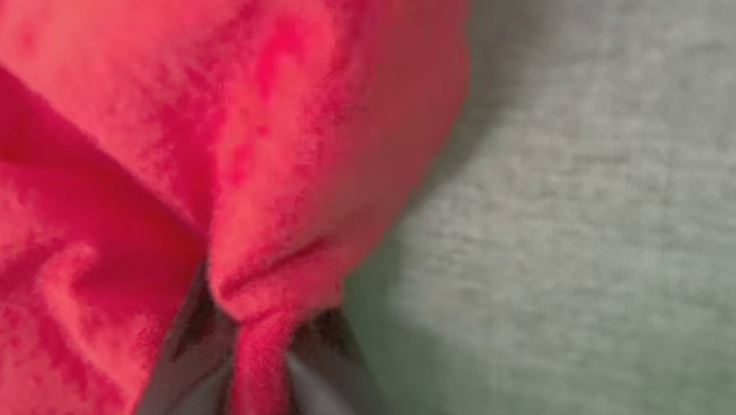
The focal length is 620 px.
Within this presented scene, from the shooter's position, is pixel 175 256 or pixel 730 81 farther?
pixel 175 256

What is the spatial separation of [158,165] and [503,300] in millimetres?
51

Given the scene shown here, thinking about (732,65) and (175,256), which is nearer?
(732,65)

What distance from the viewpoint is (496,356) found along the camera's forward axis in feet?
0.28

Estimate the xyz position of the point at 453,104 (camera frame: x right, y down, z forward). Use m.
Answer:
(0.011, -0.013, 0.083)

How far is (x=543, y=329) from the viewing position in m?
0.08

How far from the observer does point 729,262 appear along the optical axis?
7.0 centimetres

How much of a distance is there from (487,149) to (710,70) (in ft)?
0.08

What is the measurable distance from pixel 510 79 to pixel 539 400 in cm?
4.1

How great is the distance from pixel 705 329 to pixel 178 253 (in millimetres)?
70

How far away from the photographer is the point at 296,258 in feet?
0.27

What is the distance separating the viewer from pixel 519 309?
0.08 m

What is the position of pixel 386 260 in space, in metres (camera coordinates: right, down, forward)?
(0.002, 0.008, 0.093)

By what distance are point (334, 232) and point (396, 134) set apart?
15mm

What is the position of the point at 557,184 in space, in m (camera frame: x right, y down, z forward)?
(0.022, -0.003, 0.079)

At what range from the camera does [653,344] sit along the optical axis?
0.07 metres

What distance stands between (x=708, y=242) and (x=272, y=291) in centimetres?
4.9

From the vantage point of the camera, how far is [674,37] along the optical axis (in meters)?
0.07

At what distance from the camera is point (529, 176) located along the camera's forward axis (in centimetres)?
8.0

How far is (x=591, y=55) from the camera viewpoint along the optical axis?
7.4cm
